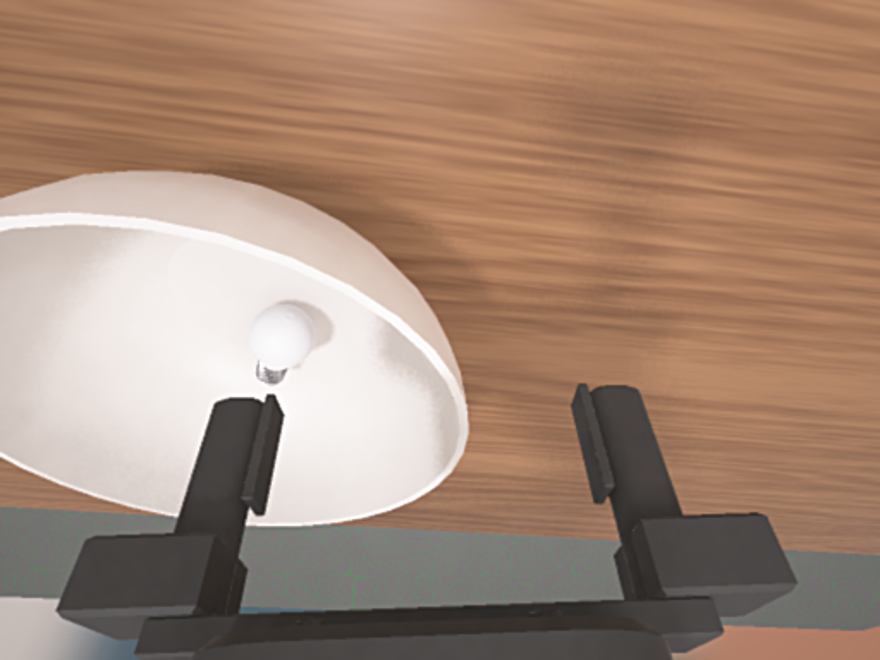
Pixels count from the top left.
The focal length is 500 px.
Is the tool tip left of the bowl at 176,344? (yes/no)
no
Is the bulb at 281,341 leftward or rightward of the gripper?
left
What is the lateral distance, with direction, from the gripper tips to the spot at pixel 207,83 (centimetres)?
left: 7 cm
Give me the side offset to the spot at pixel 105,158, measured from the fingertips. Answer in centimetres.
left: 11 cm
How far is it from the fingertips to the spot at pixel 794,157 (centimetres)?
16 cm
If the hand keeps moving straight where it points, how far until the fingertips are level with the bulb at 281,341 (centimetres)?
6 cm
